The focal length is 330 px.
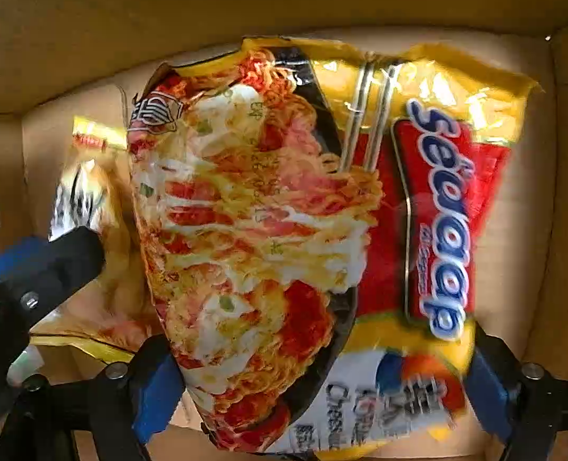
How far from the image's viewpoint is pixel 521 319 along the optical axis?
96 mm

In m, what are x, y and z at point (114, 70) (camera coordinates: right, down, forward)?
(-0.086, -0.076, 0.130)

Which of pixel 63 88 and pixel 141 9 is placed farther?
pixel 63 88

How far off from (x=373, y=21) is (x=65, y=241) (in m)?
0.14

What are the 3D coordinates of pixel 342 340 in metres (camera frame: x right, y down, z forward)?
(0.014, 0.028, 0.078)

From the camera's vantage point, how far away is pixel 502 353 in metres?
0.07

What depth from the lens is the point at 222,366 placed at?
82mm

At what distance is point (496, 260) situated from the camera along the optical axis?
96 mm

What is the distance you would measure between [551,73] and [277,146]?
94 millimetres

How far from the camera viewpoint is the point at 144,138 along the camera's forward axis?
3.04 inches

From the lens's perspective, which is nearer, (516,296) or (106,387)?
(106,387)

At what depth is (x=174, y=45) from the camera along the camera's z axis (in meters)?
0.11

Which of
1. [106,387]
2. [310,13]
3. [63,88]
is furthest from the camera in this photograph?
[63,88]

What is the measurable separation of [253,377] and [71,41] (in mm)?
133

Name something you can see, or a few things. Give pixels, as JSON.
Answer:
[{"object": "noodle packet", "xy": [315, 237]}]

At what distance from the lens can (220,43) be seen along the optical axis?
0.381ft

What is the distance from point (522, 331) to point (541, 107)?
0.08 m

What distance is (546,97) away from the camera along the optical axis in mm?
74
